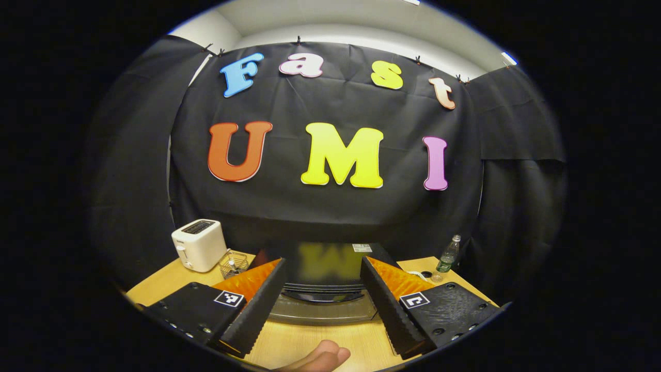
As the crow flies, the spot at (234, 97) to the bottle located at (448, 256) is 1.14 m.
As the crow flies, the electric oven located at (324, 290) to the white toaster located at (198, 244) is 0.40 m.
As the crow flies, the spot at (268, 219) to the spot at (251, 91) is 0.68 m.
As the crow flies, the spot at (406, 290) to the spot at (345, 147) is 0.62 m.
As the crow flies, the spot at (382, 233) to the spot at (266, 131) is 0.68 m.
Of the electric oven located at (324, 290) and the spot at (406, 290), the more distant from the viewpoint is the electric oven located at (324, 290).
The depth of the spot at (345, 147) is 0.64 m.
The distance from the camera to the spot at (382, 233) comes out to 0.64 m.
